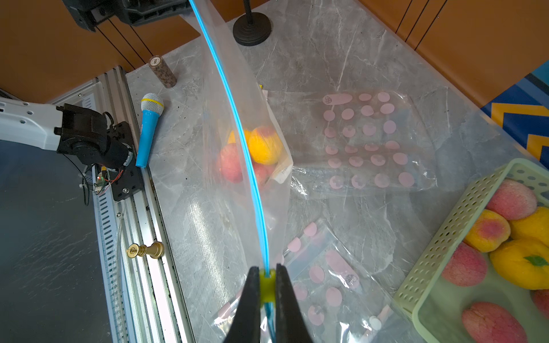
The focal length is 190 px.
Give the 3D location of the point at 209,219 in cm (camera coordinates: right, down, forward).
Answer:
(-12.5, 10.3, 40.7)

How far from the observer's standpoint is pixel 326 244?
14.32 inches

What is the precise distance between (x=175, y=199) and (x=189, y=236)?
0.086 metres

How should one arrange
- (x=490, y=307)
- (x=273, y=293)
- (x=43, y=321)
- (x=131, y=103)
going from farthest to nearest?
(x=131, y=103)
(x=43, y=321)
(x=490, y=307)
(x=273, y=293)

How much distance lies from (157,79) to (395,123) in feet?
2.077

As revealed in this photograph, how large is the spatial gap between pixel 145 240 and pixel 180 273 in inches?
4.19

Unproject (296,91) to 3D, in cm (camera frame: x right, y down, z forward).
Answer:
(7.1, -18.0, 48.6)

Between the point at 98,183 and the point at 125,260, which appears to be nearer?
the point at 125,260

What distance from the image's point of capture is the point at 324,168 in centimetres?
41.2

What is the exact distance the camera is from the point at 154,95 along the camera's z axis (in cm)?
48.7

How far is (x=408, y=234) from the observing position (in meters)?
0.354

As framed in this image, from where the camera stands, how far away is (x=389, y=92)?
1.460ft

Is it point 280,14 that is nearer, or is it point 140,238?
point 140,238

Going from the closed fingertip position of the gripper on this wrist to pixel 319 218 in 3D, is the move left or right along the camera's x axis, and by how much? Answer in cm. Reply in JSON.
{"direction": "right", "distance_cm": 10.1}

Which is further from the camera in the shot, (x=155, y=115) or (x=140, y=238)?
(x=155, y=115)

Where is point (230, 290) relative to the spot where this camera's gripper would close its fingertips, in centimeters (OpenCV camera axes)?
(-7.2, 16.3, 26.4)

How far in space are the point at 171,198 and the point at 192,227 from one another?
8.3 centimetres

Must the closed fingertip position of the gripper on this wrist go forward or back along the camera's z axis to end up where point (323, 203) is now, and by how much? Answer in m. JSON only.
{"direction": "forward", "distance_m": 0.294}

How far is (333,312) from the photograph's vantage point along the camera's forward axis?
32.8 centimetres

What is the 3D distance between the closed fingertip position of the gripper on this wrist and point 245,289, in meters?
0.021

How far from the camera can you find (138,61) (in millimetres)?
623

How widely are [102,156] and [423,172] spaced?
0.640m

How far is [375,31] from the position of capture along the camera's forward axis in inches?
20.40

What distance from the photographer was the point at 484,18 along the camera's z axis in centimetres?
36.6

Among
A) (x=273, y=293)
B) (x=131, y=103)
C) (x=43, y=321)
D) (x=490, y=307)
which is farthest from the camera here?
(x=131, y=103)

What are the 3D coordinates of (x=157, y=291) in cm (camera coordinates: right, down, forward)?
(-21.6, 22.4, 37.4)

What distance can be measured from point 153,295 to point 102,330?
0.106 m
